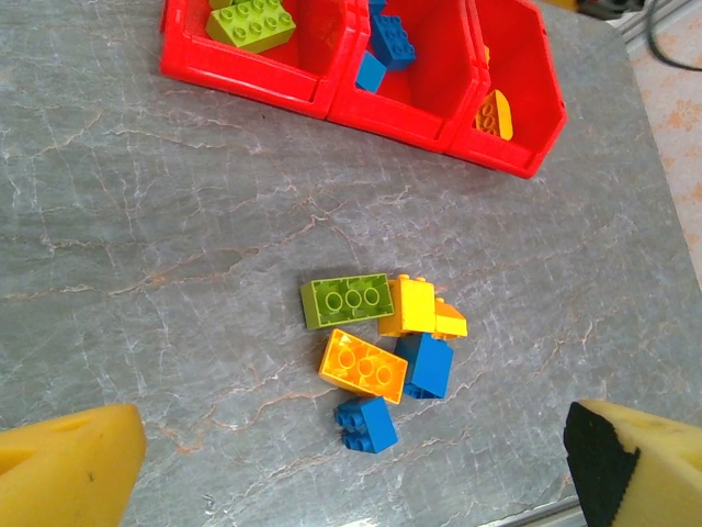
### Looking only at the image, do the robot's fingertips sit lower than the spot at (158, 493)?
no

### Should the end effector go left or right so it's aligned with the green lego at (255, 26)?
left

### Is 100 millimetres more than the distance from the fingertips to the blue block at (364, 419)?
no

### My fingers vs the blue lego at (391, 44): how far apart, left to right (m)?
right: 0.036 metres

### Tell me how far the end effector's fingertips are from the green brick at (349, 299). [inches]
approx. 8.8 inches

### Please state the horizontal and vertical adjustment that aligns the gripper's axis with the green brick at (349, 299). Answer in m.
left: 0.002 metres, down: 0.088 metres

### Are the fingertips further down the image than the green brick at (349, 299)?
yes

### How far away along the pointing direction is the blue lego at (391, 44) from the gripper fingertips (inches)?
approx. 15.1 inches

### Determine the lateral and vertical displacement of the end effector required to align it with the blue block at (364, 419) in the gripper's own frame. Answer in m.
right: 0.009 metres, down: 0.137 metres

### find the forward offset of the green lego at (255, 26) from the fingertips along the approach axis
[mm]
approx. 305 millimetres

